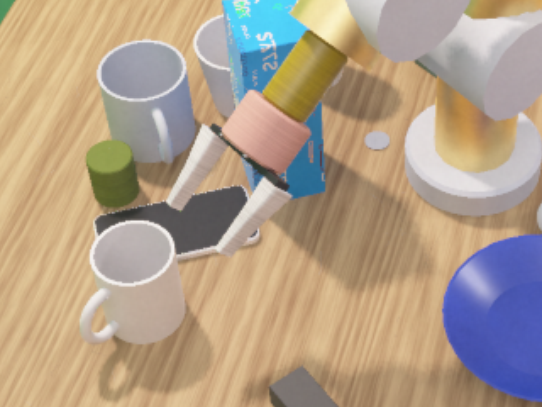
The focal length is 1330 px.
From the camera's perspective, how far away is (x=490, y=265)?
3.987 feet

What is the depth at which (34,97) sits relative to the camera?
4.651 ft

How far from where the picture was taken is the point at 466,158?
49.37 inches

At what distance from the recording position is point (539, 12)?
1.14m

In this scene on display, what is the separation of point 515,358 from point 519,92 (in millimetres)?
236

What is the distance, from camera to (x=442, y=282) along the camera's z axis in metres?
1.23

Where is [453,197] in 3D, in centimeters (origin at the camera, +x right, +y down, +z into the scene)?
(17.3, -0.6, 125.8)

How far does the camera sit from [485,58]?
112.7 centimetres

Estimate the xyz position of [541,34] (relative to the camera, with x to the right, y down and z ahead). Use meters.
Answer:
(0.233, -0.146, 1.137)

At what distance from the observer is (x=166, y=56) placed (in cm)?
134.3

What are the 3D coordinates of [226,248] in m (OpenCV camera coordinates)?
(-0.035, 0.035, 1.060)

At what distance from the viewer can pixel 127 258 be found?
3.998ft

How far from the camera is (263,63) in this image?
3.813ft
